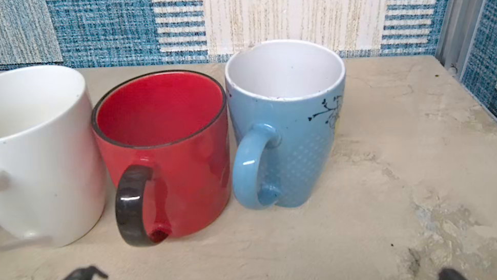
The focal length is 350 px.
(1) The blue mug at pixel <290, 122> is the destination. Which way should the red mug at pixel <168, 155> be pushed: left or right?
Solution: right
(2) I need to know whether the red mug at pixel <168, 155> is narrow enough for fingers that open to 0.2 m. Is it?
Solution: yes
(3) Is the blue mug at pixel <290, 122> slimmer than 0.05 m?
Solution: no
